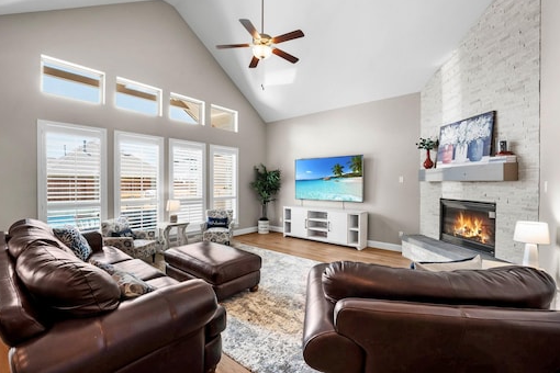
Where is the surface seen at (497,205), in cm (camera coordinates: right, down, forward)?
(271, 24, 325)

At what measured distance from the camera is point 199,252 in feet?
9.94

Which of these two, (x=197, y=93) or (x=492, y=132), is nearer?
(x=492, y=132)

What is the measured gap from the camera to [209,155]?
5.71 m

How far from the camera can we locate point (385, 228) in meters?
5.16

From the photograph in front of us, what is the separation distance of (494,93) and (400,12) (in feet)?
5.54

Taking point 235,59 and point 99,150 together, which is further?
point 235,59

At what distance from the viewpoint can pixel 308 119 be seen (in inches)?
247

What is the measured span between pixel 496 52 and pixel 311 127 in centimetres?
357

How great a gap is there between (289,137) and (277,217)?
2.14 meters

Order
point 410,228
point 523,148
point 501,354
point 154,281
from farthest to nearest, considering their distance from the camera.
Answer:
point 410,228 > point 523,148 > point 154,281 > point 501,354

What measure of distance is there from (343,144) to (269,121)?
7.49 ft

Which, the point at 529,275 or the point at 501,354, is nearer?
the point at 501,354

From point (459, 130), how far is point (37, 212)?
6197 mm

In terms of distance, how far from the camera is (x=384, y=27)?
3929mm

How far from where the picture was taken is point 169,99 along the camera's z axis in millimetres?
4994

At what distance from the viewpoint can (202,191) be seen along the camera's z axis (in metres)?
5.60

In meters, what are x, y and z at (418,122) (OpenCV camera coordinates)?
(2.53, -1.18, 4.74)

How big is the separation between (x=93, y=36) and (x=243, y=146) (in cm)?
346

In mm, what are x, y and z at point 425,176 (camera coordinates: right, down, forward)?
(2436, -175, 4353)

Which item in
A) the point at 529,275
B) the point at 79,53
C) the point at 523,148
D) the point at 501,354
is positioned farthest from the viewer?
the point at 79,53

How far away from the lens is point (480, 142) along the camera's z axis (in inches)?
135

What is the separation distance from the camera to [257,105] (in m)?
6.63
